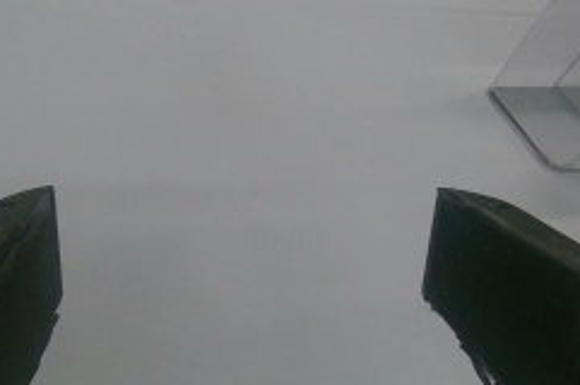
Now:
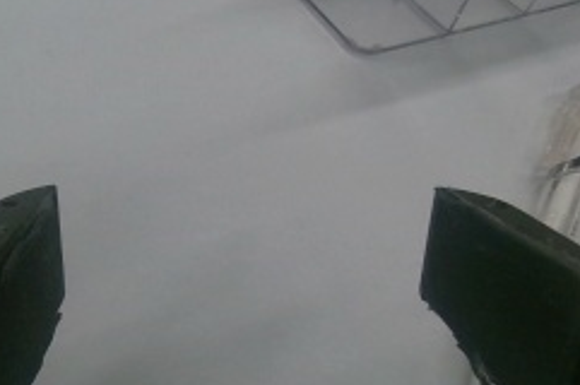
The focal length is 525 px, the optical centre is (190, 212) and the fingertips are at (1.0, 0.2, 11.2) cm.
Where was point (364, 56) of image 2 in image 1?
[556, 172]
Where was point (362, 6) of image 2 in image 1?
[558, 129]
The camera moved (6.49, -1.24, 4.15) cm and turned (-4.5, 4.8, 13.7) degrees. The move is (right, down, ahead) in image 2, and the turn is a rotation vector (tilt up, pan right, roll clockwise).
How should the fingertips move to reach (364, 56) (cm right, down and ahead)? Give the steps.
In image 1: (556, 172)
Lens distortion: small
Without the rotation = (556, 172) rotated by (4.5, -4.8, -13.7) degrees = (476, 56)
Disparity in x = 476 - 364 = 112 px
Pixels from centre = 476 - 190 = 286 px
Depth = (focal length * move right - pixels from centre * move ahead) / disparity = (525 * 6.49 - 286 * 4.15) / 112 = (3407.25 - 1186.9) / 112 = 2220.35 / 112 = 19.8 cm
Right of the camera = (x - centre x) * depth / focal length = (364 - 190) * 19.8 / 525 = 6.6 cm
Down from the camera = (y - centre y) * depth / focal length = (56 - 212) * 19.8 / 525 = -5.9 cm
Offset = (right, down, depth) - fingertips = (6.6, -5.9, 19.8) - (1.0, 0.2, 11.2) = (5.6, -6.1, 8.6) cm
Would the fingertips close on that exact spot? no
